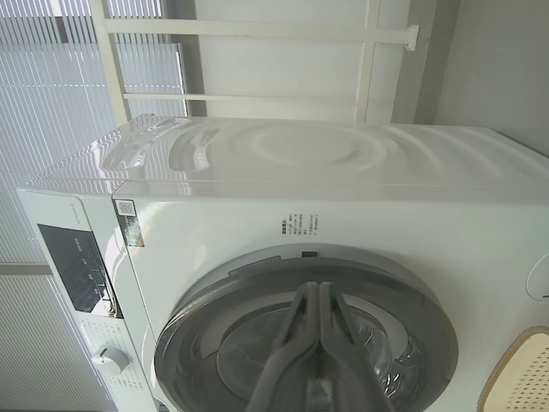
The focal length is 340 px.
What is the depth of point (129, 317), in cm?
49.1
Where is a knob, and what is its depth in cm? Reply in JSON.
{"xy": [107, 359], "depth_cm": 52.7}
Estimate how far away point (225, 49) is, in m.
1.00
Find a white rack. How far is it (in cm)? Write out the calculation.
Pixel: (110, 27)
Edges: (101, 58), (372, 58)
Size in pixels = 372 - 101 = 271 px
True size ≈ 77.5 cm
Distance = focal length · true size / size in pixels = 340 · 77.5 / 271 = 97.2 cm
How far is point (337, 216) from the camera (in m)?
0.41
